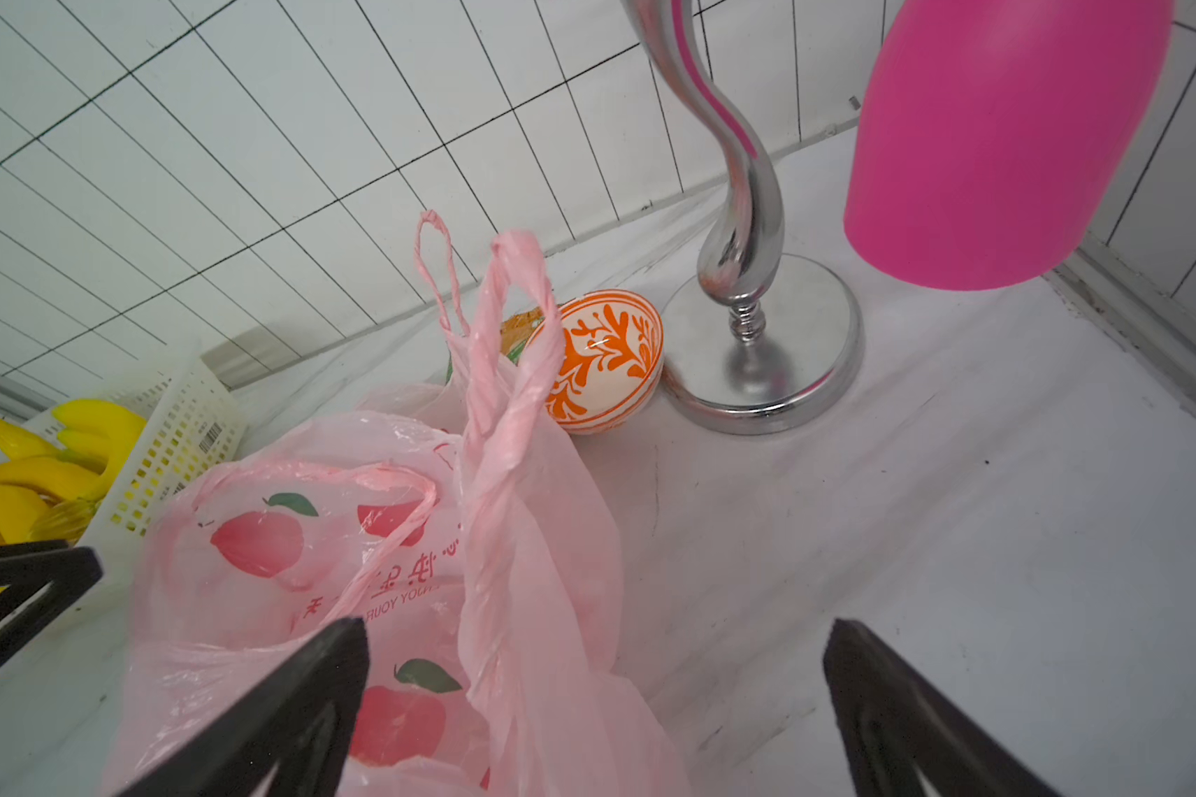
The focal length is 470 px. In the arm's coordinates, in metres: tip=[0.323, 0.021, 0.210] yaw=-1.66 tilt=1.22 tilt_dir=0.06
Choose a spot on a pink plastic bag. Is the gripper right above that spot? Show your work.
Pink plastic bag: at (422, 515)
Spot straight below the gripper: (748, 752)
Error right in the image ≈ -0.153 m
Error up in the image ≈ 0.100 m
Image right, in the arm's axes = (cos(yaw), sin(yaw)) = (cos(-1.66), sin(-1.66)) = (-0.089, -0.996)
Image up, in the arm's axes = (-sin(yaw), cos(yaw)) = (0.996, -0.089)
Move = error right · image right + error up · image up = -0.153 · (-0.089, -0.996) + 0.100 · (0.996, -0.089) = (0.113, 0.143) m
Target = tip + move = (0.323, 0.021) + (0.113, 0.143) = (0.436, 0.164) m
Distance to move = √(0.113² + 0.143²) = 0.182 m
Lined up (within 0.02 m)? 0.182 ≥ 0.02, so no
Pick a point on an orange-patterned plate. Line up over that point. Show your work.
Orange-patterned plate: at (604, 387)
Spot straight below the gripper: (748, 752)
Error right in the image ≈ -0.066 m
Error up in the image ≈ 0.217 m
Image right, in the arm's axes = (cos(yaw), sin(yaw)) = (cos(-1.66), sin(-1.66)) = (-0.089, -0.996)
Image up, in the arm's axes = (-sin(yaw), cos(yaw)) = (0.996, -0.089)
Move = error right · image right + error up · image up = -0.066 · (-0.089, -0.996) + 0.217 · (0.996, -0.089) = (0.222, 0.046) m
Target = tip + move = (0.323, 0.021) + (0.222, 0.046) = (0.545, 0.067) m
Distance to move = √(0.222² + 0.046²) = 0.227 m
Lined up before moving (within 0.02 m)? 0.227 ≥ 0.02, so no
